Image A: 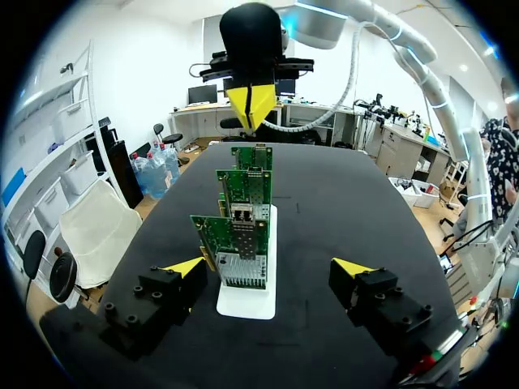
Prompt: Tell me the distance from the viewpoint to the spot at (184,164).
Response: 225.2 cm

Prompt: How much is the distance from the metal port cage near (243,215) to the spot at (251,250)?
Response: 3.6 cm

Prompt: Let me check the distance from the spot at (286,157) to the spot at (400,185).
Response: 170.9 cm

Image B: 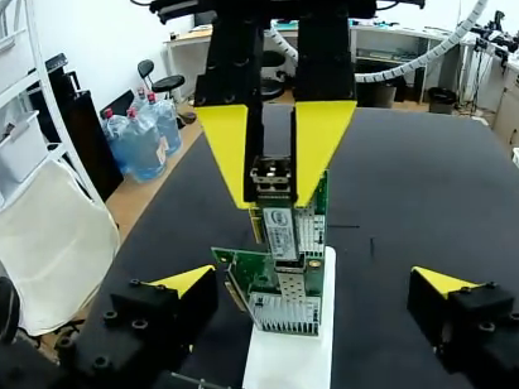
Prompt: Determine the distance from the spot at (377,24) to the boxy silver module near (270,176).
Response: 253.7 cm

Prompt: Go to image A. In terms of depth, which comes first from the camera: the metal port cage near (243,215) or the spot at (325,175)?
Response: The metal port cage near (243,215)

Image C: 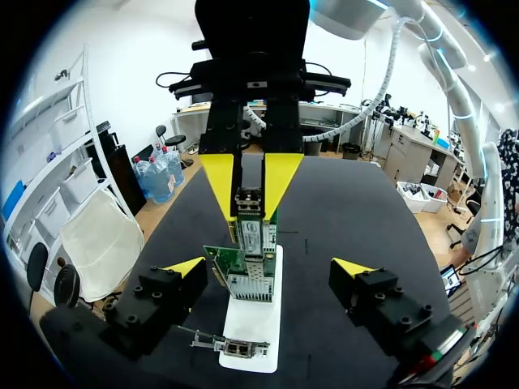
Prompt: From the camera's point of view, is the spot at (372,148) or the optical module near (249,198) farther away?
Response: The spot at (372,148)

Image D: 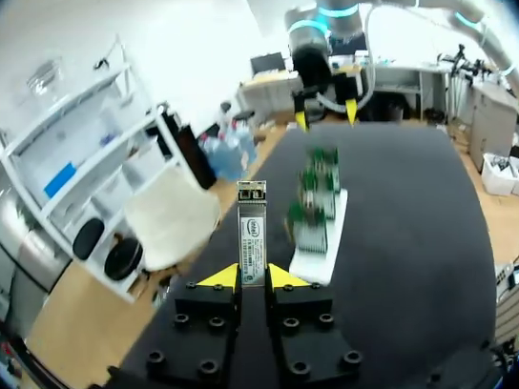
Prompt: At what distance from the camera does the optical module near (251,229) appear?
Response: 10.3 cm

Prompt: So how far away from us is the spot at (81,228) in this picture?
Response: 88.1 cm

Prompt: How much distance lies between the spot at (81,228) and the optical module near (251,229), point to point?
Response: 137.4 cm

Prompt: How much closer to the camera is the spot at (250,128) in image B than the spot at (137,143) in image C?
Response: 155.8 cm

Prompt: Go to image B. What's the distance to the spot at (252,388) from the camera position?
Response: 20.2 cm

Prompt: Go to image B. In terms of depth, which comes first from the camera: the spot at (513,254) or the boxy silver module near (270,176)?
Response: The boxy silver module near (270,176)

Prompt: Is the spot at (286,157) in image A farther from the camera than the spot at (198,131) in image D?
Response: No

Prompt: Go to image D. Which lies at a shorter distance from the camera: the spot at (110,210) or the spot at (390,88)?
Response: The spot at (110,210)

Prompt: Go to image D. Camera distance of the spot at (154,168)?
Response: 138.6 cm

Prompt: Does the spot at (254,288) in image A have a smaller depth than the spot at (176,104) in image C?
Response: Yes

